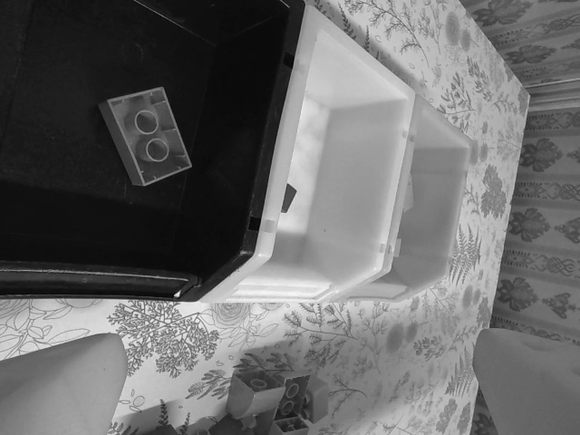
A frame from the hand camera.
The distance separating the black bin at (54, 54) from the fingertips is 0.194 m.
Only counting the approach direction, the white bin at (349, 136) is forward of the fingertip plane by 0.229 m.
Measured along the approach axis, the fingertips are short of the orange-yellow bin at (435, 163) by 0.281 m.
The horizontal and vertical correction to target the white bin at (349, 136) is 0.045 m to the right and 0.004 m up.
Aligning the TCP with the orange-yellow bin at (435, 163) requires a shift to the right.
